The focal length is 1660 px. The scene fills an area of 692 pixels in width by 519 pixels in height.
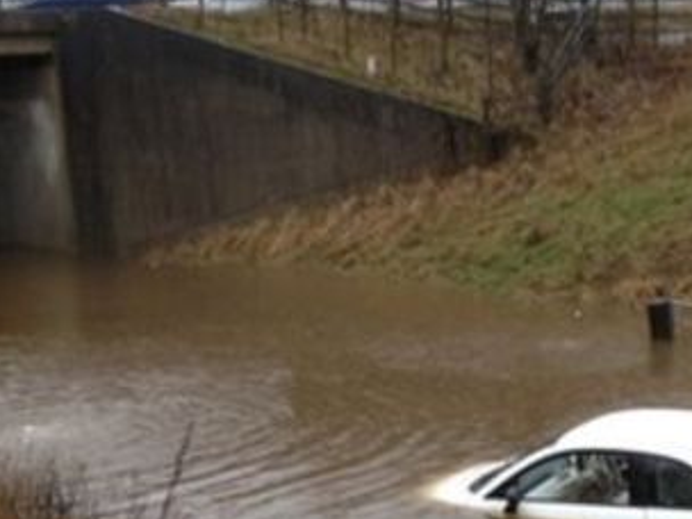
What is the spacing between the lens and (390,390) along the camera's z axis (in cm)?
2237

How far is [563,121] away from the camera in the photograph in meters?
39.1

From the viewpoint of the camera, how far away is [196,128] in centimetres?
4022

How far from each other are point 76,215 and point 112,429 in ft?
73.7

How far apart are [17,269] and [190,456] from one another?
74.1ft

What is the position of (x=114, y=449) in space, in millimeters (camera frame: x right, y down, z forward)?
(-2630, 2166, 18995)

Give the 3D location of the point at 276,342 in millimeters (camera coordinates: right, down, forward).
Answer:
(-1123, 1346, 26964)

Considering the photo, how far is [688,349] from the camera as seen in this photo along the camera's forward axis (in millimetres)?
24413

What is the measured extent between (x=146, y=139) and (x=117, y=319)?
11039 millimetres

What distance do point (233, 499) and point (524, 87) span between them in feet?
83.7

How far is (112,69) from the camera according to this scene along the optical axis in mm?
40977

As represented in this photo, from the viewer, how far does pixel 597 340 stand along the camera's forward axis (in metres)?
25.6

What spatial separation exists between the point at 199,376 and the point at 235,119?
16669 mm

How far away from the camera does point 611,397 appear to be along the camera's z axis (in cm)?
2125

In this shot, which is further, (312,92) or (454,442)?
(312,92)

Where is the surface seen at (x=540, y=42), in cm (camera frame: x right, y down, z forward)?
(482, -537, 4122)

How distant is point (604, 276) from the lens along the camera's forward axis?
2983 centimetres

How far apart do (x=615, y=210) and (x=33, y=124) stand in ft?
58.5

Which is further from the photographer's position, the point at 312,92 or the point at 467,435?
the point at 312,92

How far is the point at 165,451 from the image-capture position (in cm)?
1874

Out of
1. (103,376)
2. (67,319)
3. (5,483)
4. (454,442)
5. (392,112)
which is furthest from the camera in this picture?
(392,112)

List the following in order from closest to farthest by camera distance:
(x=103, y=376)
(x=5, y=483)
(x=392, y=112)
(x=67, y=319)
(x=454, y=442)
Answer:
1. (x=5, y=483)
2. (x=454, y=442)
3. (x=103, y=376)
4. (x=67, y=319)
5. (x=392, y=112)
